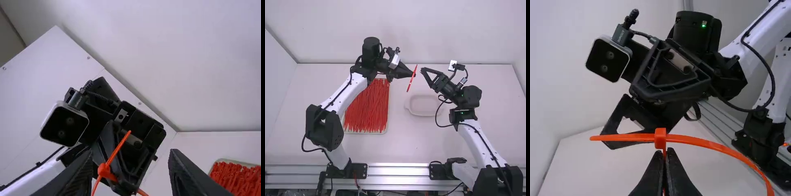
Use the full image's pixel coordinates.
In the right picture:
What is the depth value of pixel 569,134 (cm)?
85.1 centimeters

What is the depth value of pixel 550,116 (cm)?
78.2 centimeters

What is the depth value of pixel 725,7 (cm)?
83.6 centimeters

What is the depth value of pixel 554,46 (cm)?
67.4 centimeters

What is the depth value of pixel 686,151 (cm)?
60.9 centimeters

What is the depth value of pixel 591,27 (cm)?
69.0 centimeters

